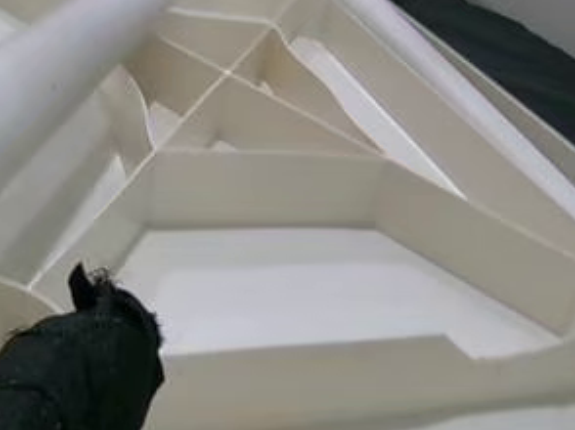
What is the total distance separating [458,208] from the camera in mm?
289

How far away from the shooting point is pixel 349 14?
485mm

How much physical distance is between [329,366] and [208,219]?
0.104m

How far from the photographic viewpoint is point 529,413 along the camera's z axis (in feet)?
0.660

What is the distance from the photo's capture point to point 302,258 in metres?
0.277

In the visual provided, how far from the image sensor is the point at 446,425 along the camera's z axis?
19.5cm

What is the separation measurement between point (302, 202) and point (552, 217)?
0.107 meters

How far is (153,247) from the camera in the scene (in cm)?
26.2

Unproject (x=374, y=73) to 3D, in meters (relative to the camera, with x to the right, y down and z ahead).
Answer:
(0.050, -0.080, 0.448)

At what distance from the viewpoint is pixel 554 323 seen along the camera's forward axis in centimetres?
27.9

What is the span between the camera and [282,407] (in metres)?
0.186

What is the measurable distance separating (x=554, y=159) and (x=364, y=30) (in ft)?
0.506

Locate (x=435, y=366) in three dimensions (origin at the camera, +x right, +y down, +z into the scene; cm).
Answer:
(3.7, 3.8, 19.6)

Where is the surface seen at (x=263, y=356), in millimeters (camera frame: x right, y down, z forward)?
(-5, 33, 185)

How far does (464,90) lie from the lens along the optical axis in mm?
403

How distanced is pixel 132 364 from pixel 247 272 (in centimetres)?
16.4
